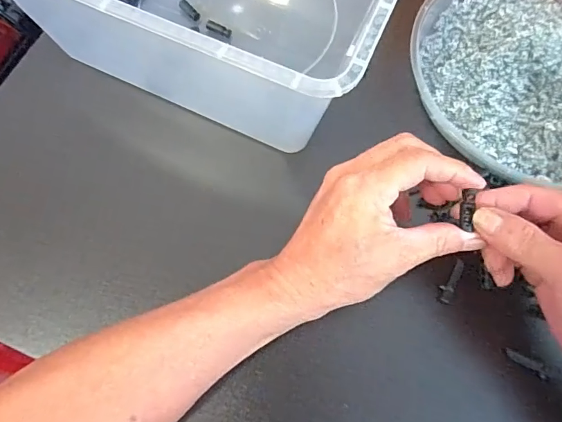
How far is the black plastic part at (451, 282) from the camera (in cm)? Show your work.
Edge pixels: (459, 258), (442, 303)
Physical size ≈ 3.6 cm
Size in pixels = √((459 − 442)² + (303 − 258)²) = 48 px
Focal length ≈ 420 px
Depth = focal length × physical size ÷ size in pixels = 420 × 3.6 ÷ 48 = 31.5 cm
